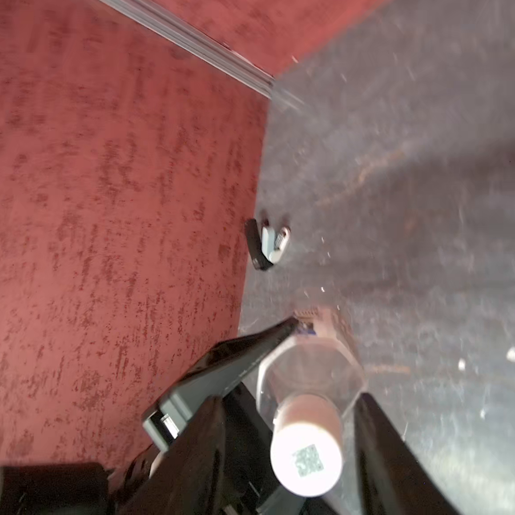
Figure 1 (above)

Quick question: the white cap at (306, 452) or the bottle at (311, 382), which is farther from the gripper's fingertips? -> The bottle.
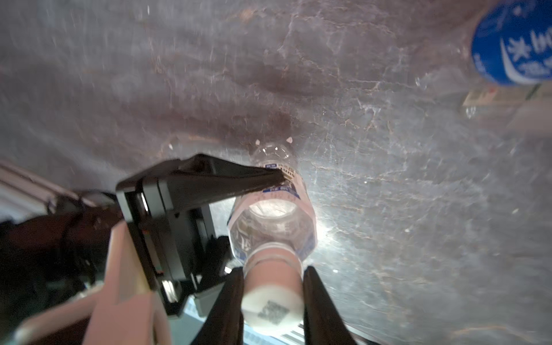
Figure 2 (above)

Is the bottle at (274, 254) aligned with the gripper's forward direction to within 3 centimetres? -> Yes.
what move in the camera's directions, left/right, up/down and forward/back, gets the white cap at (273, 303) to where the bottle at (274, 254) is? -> Right 0.1 centimetres, up 1.5 centimetres and forward 1.1 centimetres.
